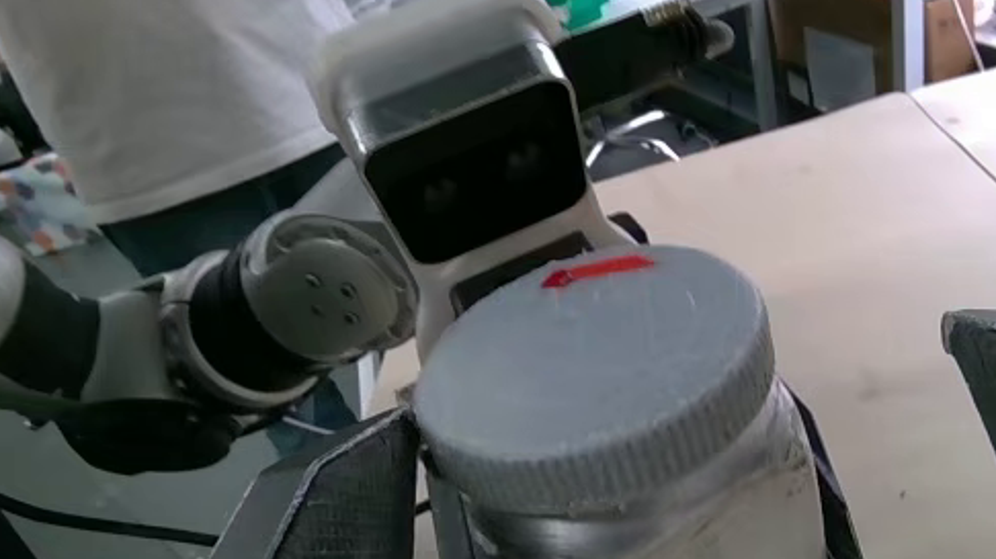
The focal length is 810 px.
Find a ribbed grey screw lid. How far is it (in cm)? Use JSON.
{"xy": [617, 365], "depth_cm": 9.7}
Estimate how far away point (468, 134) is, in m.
0.142
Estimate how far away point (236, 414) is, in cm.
31.0
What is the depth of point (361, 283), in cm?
26.7
